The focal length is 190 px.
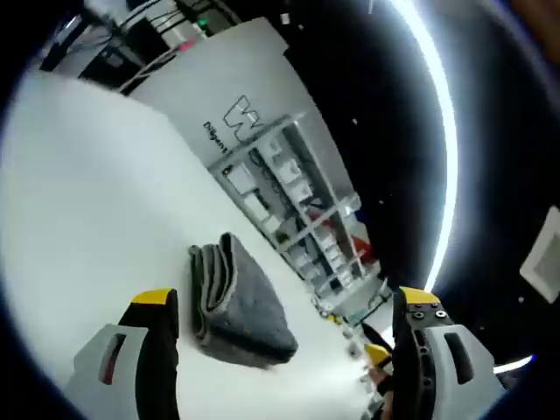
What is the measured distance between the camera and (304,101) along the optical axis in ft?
10.002

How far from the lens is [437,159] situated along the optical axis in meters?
2.036

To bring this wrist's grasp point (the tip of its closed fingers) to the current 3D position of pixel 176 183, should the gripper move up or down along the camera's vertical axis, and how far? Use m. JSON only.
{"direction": "up", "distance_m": 0.116}

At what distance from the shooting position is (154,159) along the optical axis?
35.1cm

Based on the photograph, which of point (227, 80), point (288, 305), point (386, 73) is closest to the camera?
point (288, 305)

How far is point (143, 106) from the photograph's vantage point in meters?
0.459

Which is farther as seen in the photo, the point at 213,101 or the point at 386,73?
the point at 213,101

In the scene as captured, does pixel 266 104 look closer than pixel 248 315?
No

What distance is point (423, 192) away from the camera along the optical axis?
2636mm

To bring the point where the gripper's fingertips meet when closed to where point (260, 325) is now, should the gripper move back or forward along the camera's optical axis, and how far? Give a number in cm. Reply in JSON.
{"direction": "forward", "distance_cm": 7.1}

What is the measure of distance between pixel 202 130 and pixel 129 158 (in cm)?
283.4

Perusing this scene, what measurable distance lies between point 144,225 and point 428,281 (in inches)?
176.55

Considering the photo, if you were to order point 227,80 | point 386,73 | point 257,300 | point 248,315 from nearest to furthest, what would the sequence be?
point 248,315, point 257,300, point 386,73, point 227,80

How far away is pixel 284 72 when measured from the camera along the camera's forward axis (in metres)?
2.715

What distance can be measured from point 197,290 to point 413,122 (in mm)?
3118

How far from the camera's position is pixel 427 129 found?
1.925 meters

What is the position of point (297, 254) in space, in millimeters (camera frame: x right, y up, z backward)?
(305, -929, -3779)

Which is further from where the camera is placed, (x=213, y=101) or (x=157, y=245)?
(x=213, y=101)

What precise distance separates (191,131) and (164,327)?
10.277ft

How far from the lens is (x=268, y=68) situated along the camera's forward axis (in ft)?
8.545

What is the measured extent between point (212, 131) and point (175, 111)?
0.750 meters

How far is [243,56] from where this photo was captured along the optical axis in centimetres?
237.2

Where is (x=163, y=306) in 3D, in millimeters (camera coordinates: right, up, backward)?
(-67, -54, -77)

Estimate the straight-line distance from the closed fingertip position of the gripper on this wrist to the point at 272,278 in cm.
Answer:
60.0

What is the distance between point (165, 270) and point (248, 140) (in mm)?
3045

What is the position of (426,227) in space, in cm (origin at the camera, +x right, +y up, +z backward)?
(293.8, -36.2, -296.2)

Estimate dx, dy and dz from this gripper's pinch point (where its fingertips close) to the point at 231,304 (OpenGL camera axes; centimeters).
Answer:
(-5.3, -5.2, -5.2)
